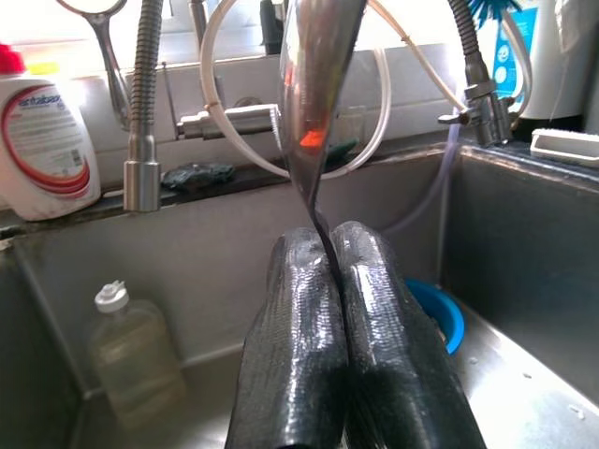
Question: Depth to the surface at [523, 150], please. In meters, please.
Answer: 0.422 m

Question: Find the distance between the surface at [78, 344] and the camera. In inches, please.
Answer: 16.2 in

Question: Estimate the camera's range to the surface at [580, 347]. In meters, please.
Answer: 0.373 m

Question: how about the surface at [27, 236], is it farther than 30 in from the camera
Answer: nope

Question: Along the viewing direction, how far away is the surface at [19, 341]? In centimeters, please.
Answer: 33.6 cm

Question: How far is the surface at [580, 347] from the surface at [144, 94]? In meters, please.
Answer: 0.461 m

